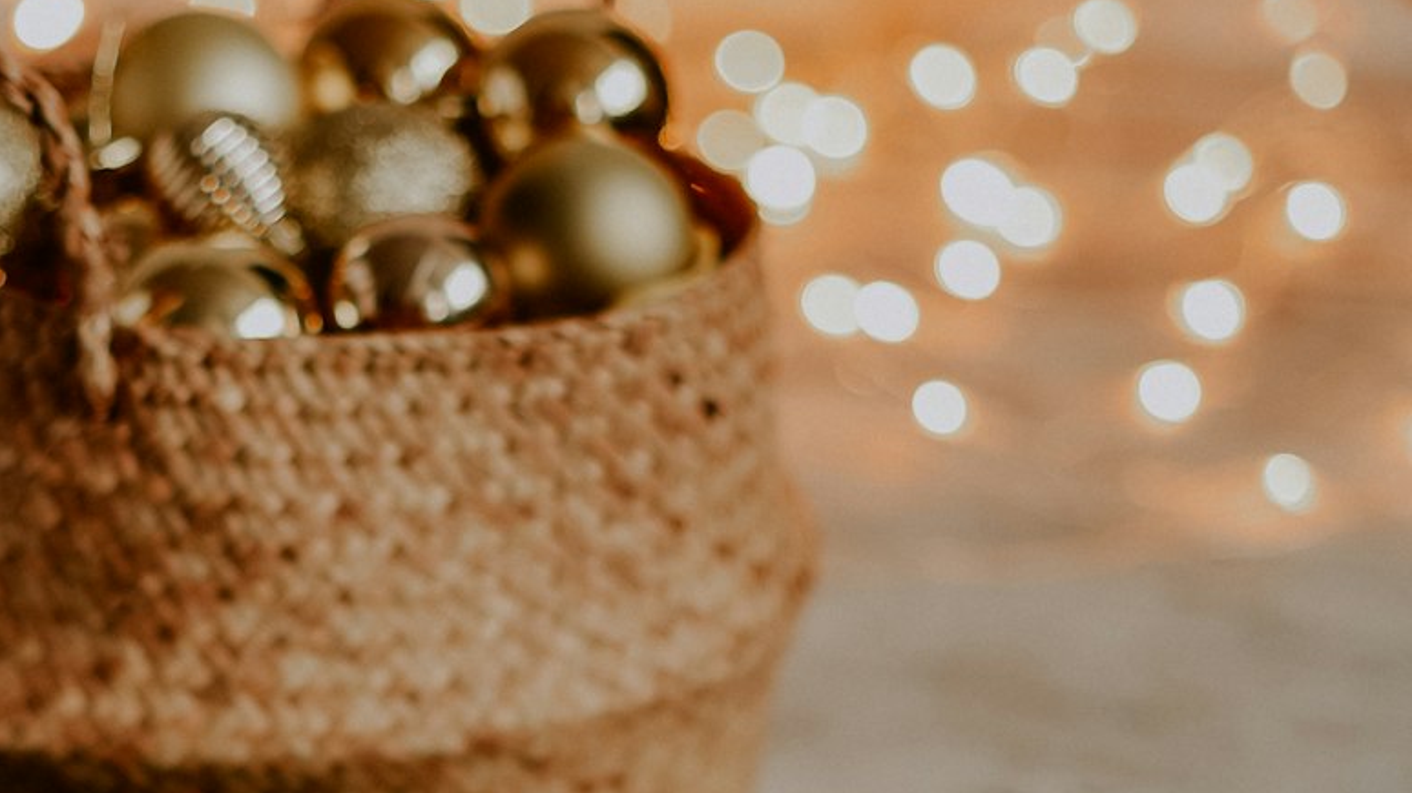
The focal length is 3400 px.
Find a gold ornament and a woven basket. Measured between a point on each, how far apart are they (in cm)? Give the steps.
Gold ornament: at (586, 226), depth ≈ 99.7 cm
Woven basket: at (290, 582), depth ≈ 95.2 cm
Offset in the image plane ≈ 13.8 cm
Depth offset = 99.7 − 95.2 = 4.5 cm
Distance = √(offset in the image plane² + depth offset²) = √(13.8² + 4.5²) = 14.5 cm
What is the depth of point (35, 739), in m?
0.960
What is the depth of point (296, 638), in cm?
95.6
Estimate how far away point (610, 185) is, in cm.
99.9
